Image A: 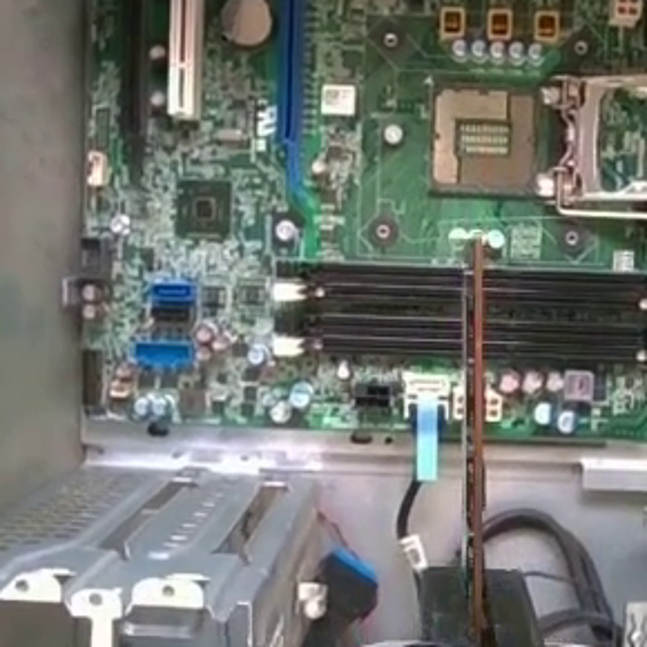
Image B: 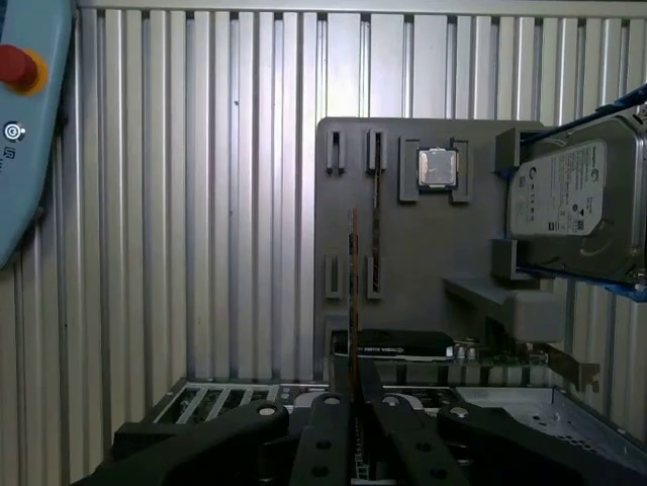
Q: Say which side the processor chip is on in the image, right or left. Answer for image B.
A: right
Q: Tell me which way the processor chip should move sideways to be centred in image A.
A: left
